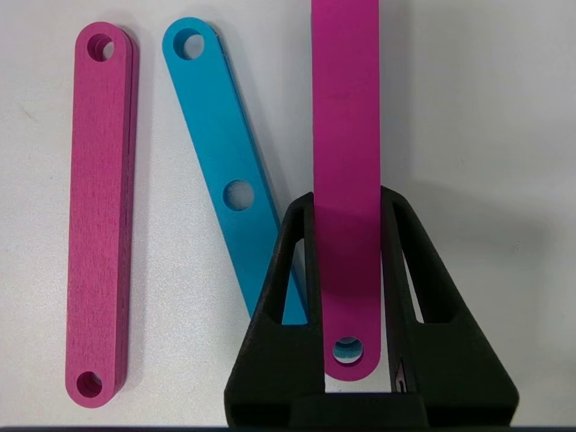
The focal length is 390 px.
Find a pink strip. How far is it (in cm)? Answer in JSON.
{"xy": [346, 150], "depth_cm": 11.3}
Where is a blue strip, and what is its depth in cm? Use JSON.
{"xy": [222, 161], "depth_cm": 12.5}
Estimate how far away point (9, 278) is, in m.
0.139
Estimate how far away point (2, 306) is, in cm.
13.9
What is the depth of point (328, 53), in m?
0.110
